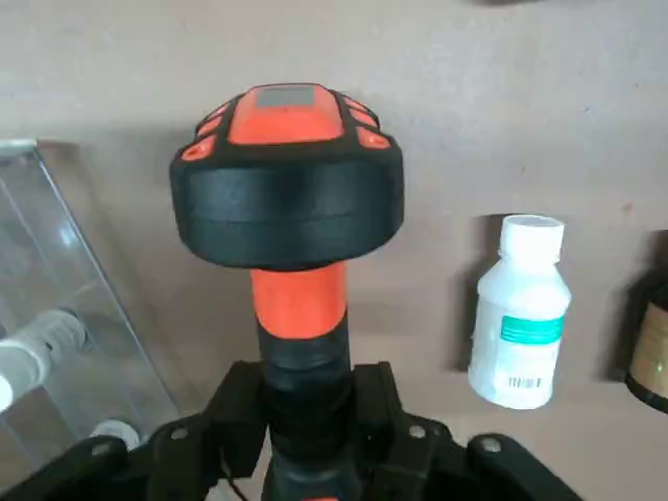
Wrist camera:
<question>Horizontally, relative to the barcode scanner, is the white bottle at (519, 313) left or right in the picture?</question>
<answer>right</answer>
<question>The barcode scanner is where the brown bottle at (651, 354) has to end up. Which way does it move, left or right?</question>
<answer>left</answer>
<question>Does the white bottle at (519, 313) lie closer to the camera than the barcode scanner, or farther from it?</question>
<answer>farther</answer>
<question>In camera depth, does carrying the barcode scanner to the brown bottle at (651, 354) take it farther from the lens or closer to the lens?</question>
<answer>farther</answer>
